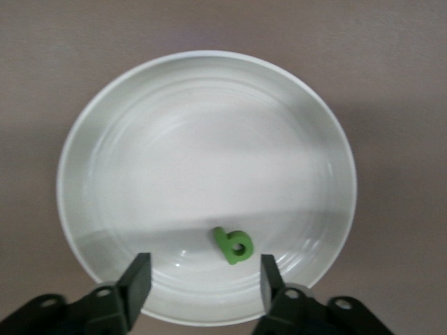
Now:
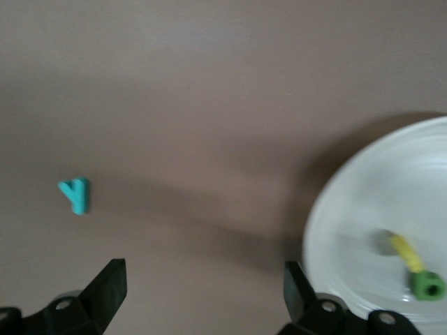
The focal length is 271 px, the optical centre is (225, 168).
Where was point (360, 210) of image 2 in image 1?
[128, 194]
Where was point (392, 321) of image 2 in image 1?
on the gripper
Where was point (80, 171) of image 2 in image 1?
out of view
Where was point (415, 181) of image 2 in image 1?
[164, 146]
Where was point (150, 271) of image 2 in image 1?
out of view
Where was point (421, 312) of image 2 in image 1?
[242, 274]
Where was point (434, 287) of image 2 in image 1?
[242, 247]
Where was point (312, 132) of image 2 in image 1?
[41, 129]
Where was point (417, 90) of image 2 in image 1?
[119, 51]
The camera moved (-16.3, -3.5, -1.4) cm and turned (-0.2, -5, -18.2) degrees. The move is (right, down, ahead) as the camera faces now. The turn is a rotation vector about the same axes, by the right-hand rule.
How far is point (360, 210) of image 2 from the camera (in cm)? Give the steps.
Match in image 1: (128, 194)
Lens distortion: small
Corrected for the turn = (128, 194) rotated by (0.2, 5, 18.2) degrees = (151, 165)
Disparity in x = 151 - 360 = -209 px
Pixels from centre = 151 - 225 = -74 px
Depth = (focal length * move right - pixels from centre * move ahead) / disparity = (271 * (-16.3) - (-74) * (-1.4)) / (-209) = (-4417.3 - 103.6) / (-209) = -4520.9 / (-209) = 21.6 cm
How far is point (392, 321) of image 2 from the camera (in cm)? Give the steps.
Match in image 1: it moves with the camera, so can't triangulate
Estimated depth ≈ 9.3 cm
